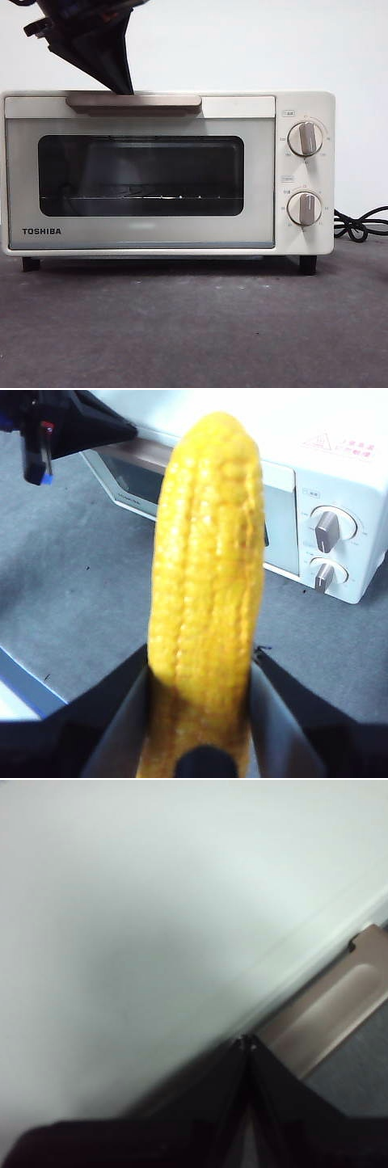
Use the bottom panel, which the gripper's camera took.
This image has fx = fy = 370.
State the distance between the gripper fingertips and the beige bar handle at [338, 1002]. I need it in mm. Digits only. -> 38
